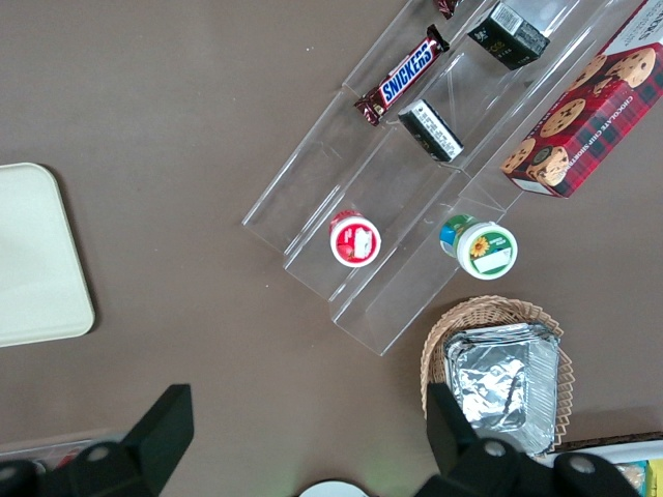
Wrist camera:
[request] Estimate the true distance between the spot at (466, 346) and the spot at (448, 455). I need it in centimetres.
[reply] Somewhere around 51 centimetres.
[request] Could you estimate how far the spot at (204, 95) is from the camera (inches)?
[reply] The camera is 21 inches from the spot at (204, 95).
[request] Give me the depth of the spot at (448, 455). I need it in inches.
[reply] Maybe 5 inches.
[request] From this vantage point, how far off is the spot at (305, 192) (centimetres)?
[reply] Roughly 58 centimetres.
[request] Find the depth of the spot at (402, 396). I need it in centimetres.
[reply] The spot at (402, 396) sits about 66 centimetres away.
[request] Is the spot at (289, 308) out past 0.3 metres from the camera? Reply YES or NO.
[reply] YES.
